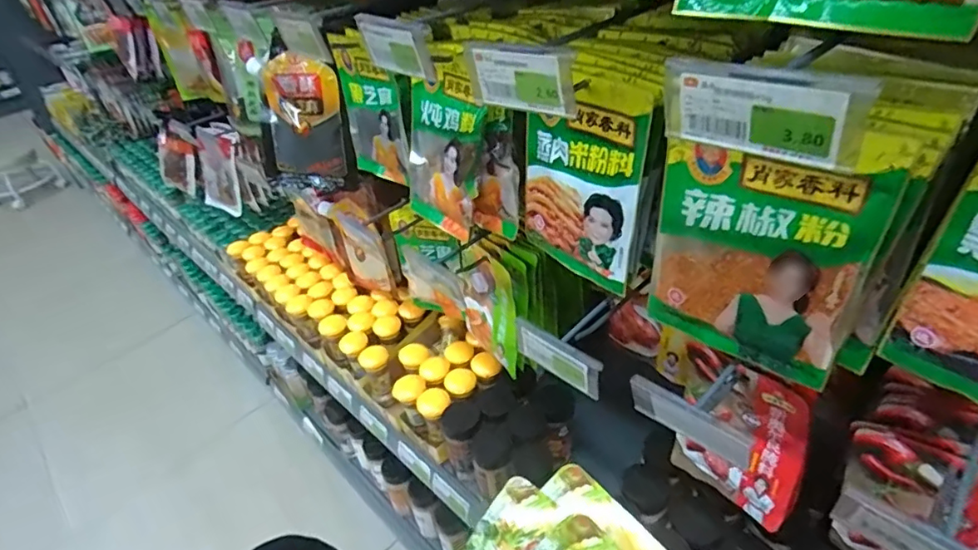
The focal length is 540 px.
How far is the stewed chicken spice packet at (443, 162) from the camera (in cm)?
55.7
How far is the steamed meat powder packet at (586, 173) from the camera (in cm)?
48.2
